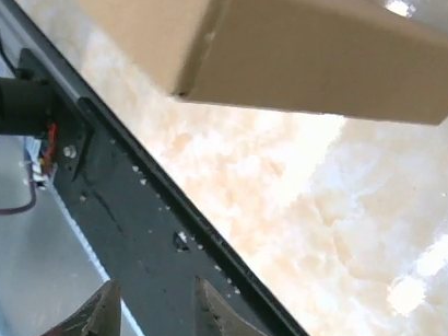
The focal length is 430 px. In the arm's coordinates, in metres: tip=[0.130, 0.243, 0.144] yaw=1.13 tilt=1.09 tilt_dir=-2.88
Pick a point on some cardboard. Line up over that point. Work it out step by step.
Cardboard: pixel (248, 34)
Where the gripper would land: (353, 247)
Gap right in the image ~ 0.041 m, after correcting for the viewing angle (in raw pixels, the point is left of the landing spot)
Gap up in the image ~ 0.073 m
Image right, in the arm's axes = (cos(yaw), sin(yaw)) = (cos(1.13), sin(1.13)) = (0.427, 0.904)
Image up, in the arm's axes = (-sin(yaw), cos(yaw)) = (-0.904, 0.427)
Move = gap right * image right + gap up * image up = 0.041 * (0.427, 0.904) + 0.073 * (-0.904, 0.427) = (-0.048, 0.068) m
Goal = tip + move = (0.130, 0.243) + (-0.048, 0.068) = (0.082, 0.311) m
Distance to move = sqrt((-0.048)**2 + 0.068**2) = 0.083 m
Lined up already (within 0.02 m)? 0.083 >= 0.02, so no
